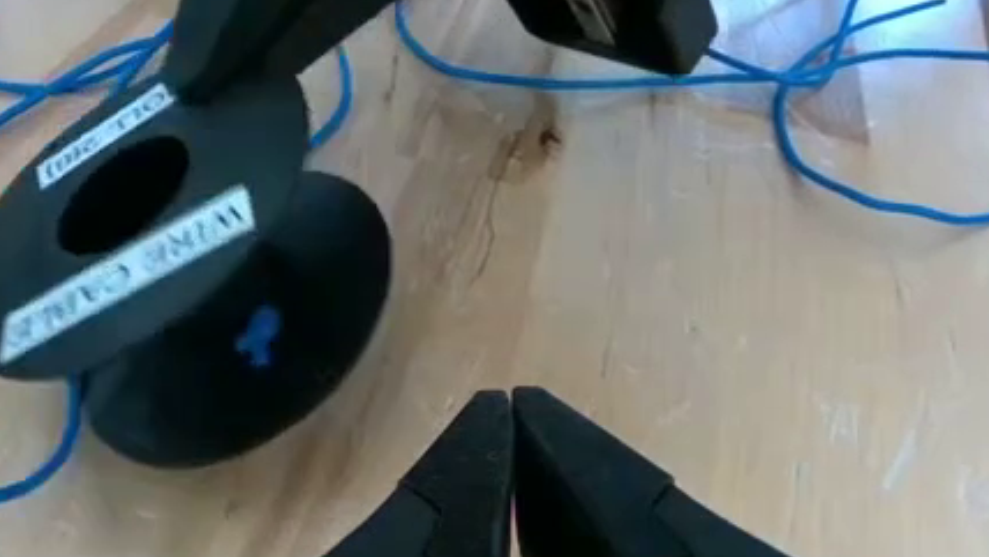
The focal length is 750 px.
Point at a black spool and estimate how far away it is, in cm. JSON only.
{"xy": [179, 264], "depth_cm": 11.2}
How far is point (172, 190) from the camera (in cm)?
13.3
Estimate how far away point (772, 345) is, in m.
0.173
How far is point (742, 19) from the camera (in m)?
0.257
